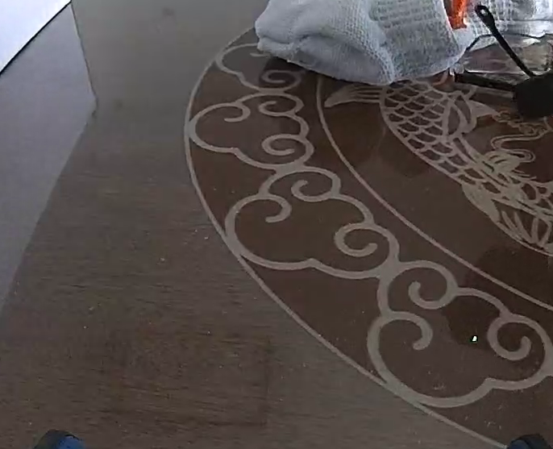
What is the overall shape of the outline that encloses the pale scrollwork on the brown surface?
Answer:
A curved, circular arc
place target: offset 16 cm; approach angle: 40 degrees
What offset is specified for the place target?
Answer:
16 cm
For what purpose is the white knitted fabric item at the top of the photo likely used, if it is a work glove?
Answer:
Protecting the hands
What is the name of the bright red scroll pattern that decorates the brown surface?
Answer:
The scroll pattern is pale beige, not red.
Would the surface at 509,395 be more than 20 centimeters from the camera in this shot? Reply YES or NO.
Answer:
NO
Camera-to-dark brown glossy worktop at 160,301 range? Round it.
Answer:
That's 14 centimeters.
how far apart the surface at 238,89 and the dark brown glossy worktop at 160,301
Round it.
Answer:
Around 11 centimeters, point to point.
